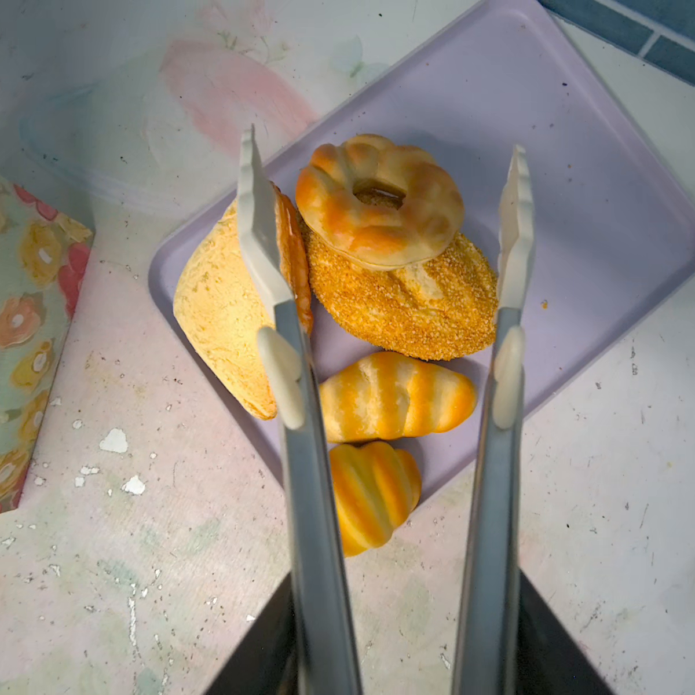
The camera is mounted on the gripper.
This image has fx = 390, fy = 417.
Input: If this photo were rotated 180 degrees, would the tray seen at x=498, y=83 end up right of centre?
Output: No
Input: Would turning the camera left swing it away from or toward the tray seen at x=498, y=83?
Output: Away from
